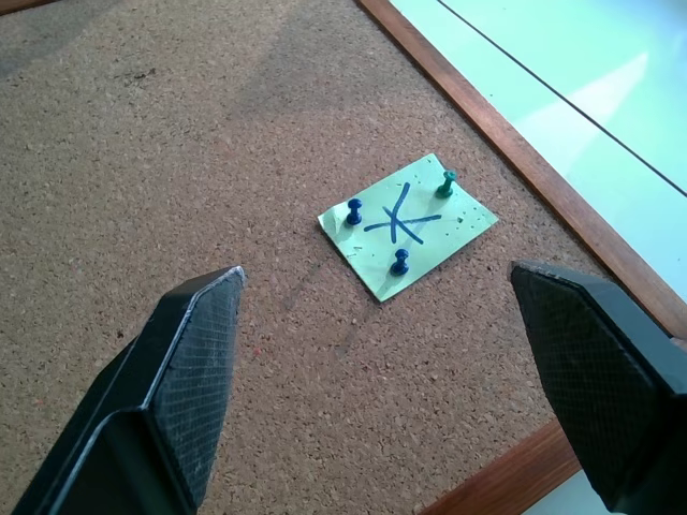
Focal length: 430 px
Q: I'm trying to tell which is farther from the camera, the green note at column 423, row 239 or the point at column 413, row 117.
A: The point at column 413, row 117.
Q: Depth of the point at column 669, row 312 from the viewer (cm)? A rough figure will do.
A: It's 19 cm away.
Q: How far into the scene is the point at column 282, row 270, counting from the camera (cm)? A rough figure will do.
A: 20 cm, roughly.
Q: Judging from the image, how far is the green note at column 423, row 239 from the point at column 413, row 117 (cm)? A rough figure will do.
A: Somewhere around 8 cm.
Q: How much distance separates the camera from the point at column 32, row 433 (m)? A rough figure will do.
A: Its depth is about 0.16 m.
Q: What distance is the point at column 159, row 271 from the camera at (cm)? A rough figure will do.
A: 19 cm.
